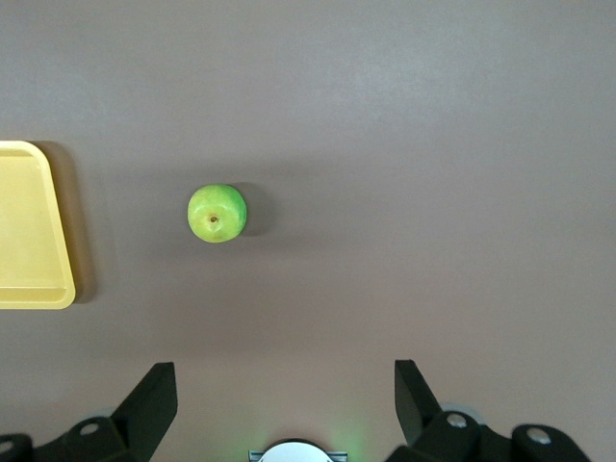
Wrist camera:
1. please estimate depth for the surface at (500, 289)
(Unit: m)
around 0.586 meters
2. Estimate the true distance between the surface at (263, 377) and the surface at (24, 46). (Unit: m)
around 0.615 meters
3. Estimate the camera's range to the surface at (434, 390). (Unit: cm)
around 64.8 centimeters
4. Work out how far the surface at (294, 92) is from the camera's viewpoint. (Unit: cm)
around 51.1 centimeters
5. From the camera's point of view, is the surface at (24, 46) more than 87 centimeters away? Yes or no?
no
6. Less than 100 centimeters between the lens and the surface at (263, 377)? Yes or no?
yes
